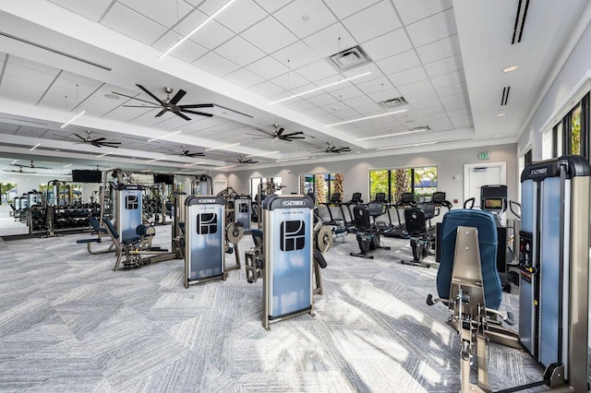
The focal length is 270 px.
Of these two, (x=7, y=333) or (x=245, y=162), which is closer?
(x=7, y=333)

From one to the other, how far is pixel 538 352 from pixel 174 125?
9.45 metres

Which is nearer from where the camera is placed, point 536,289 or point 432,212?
point 536,289

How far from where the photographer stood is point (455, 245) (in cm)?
220

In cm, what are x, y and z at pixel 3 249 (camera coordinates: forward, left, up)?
(728, 777, -141)

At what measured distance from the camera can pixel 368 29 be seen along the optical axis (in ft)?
12.5

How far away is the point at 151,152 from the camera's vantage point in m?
12.8

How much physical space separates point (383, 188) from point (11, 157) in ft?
50.2

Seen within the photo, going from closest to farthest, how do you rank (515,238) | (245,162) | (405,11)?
(405,11), (515,238), (245,162)

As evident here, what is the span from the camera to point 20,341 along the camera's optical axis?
105 inches

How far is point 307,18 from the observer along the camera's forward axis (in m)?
3.59

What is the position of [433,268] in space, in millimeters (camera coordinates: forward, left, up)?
(5238, -2641, -1387)

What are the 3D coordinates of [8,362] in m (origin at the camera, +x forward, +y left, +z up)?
(2.35, 2.46, -1.42)

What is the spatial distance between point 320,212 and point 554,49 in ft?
31.0

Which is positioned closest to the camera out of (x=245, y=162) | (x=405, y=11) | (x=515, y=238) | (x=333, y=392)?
(x=333, y=392)

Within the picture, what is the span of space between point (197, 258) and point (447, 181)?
31.2 ft

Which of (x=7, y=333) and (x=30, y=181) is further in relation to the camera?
(x=30, y=181)

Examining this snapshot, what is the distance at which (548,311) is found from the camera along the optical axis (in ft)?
6.69

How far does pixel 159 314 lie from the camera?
330 cm

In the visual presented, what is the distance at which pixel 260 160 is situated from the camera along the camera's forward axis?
1552cm

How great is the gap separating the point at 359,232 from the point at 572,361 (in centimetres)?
461

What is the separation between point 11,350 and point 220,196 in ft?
9.36

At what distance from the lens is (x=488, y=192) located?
5.65m
